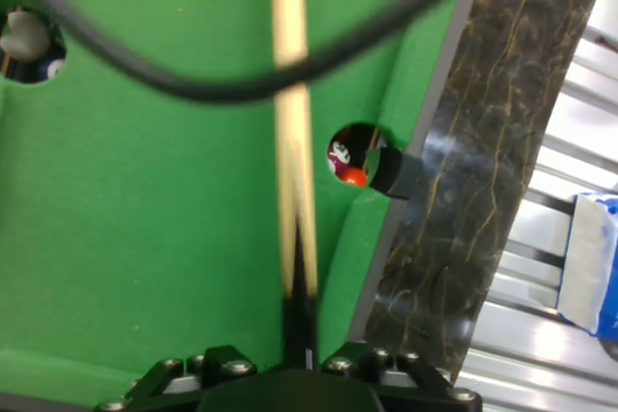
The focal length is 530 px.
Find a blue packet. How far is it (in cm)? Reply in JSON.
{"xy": [612, 301], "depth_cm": 35.5}
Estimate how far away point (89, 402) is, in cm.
26.3
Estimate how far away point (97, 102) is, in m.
0.257
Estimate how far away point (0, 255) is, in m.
0.259
